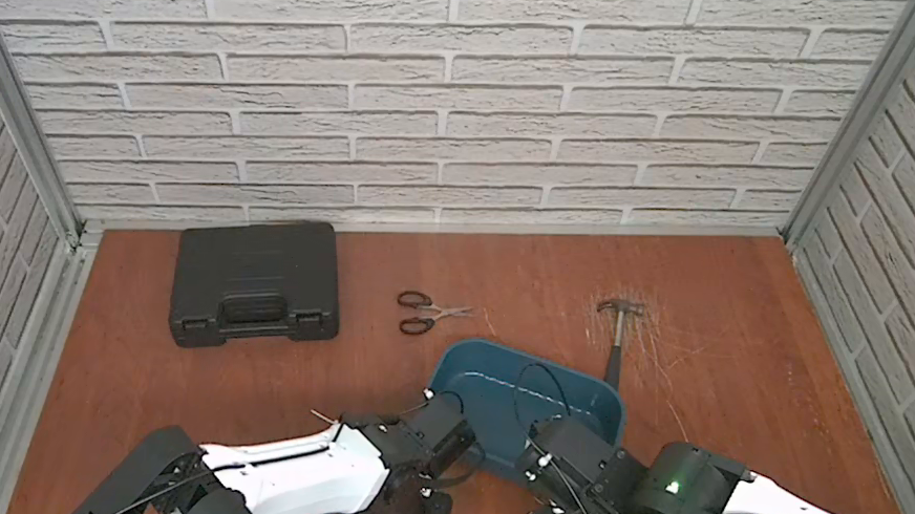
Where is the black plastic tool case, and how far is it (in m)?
(233, 280), 1.105 m
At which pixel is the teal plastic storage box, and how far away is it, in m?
(503, 394), 1.041 m
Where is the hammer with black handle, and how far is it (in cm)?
(622, 309), 112.2 cm
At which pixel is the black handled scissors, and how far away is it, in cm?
(413, 324), 111.1 cm
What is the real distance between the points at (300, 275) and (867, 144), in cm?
83.4
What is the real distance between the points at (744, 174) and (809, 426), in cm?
40.8
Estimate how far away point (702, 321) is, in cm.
112.5
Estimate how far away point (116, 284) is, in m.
1.16
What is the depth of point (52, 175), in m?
1.16
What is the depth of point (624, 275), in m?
1.18
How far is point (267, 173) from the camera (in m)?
1.19
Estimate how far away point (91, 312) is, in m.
1.13
